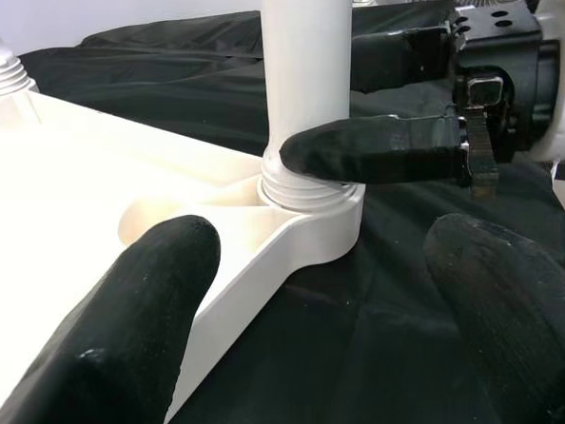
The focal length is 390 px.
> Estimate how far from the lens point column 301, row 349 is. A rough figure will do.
18 cm
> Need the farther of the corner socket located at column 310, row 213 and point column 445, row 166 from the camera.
the corner socket located at column 310, row 213
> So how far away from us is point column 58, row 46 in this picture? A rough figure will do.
57 cm
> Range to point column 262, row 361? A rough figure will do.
17 cm
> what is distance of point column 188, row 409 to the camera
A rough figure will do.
16 cm
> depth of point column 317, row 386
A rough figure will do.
16 cm
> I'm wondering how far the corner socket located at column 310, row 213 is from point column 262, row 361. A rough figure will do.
7 cm
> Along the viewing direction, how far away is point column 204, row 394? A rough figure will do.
17 cm
